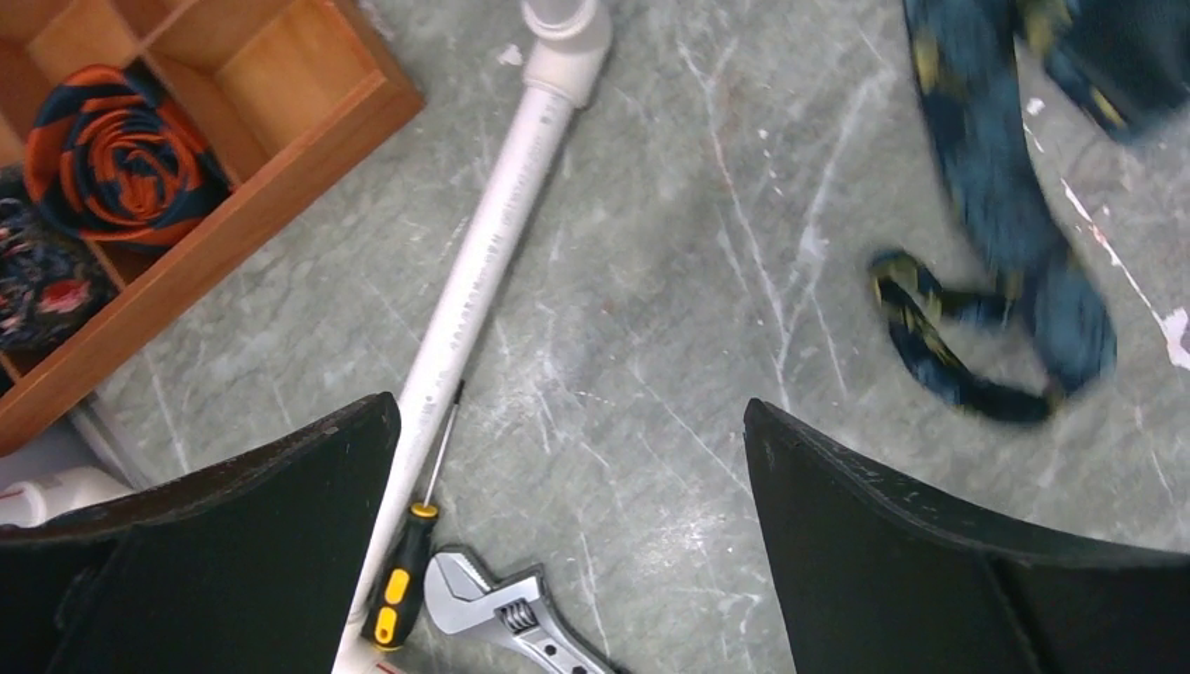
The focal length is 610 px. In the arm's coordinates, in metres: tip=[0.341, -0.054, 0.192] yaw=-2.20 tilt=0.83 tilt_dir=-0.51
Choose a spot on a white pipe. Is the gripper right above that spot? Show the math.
White pipe: at (571, 45)
Where the gripper would land: (626, 351)
Gap right in the picture: about -0.022 m
Gap up in the picture: about 0.142 m
Picture right, in the arm's axes = (cos(yaw), sin(yaw)) = (cos(-2.20), sin(-2.20)) = (-0.589, -0.808)
Picture up, in the arm's axes = (-sin(yaw), cos(yaw)) = (0.808, -0.589)
Move = gap right * picture right + gap up * picture up = -0.022 * (-0.589, -0.808) + 0.142 * (0.808, -0.589) = (0.128, -0.066) m
Target = tip + move = (0.341, -0.054) + (0.128, -0.066) = (0.469, -0.120) m
Distance to move = sqrt(0.128^2 + (-0.066)^2) = 0.144 m
Lined up (within 0.02 m)? 0.144 >= 0.02, so no
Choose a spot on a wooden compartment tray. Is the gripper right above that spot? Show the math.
Wooden compartment tray: at (278, 70)
Where the gripper would land: (626, 351)
Gap right in the picture: about -0.190 m
Gap up in the picture: about 0.151 m
Picture right, in the arm's axes = (cos(yaw), sin(yaw)) = (cos(-2.20), sin(-2.20)) = (-0.589, -0.808)
Picture up, in the arm's axes = (-sin(yaw), cos(yaw)) = (0.808, -0.589)
Move = gap right * picture right + gap up * picture up = -0.190 * (-0.589, -0.808) + 0.151 * (0.808, -0.589) = (0.234, 0.065) m
Target = tip + move = (0.341, -0.054) + (0.234, 0.065) = (0.575, 0.011) m
Distance to move = sqrt(0.234^2 + 0.065^2) = 0.243 m
Lined up (within 0.02 m)? 0.243 >= 0.02, so no
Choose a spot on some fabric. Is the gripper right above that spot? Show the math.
Fabric: at (125, 181)
Where the gripper would land: (626, 351)
Gap right in the picture: about -0.251 m
Gap up in the picture: about 0.086 m
Picture right, in the arm's axes = (cos(yaw), sin(yaw)) = (cos(-2.20), sin(-2.20)) = (-0.589, -0.808)
Picture up, in the arm's axes = (-sin(yaw), cos(yaw)) = (0.808, -0.589)
Move = gap right * picture right + gap up * picture up = -0.251 * (-0.589, -0.808) + 0.086 * (0.808, -0.589) = (0.217, 0.152) m
Target = tip + move = (0.341, -0.054) + (0.217, 0.152) = (0.558, 0.098) m
Distance to move = sqrt(0.217^2 + 0.152^2) = 0.265 m
Lined up (within 0.02 m)? 0.265 >= 0.02, so no
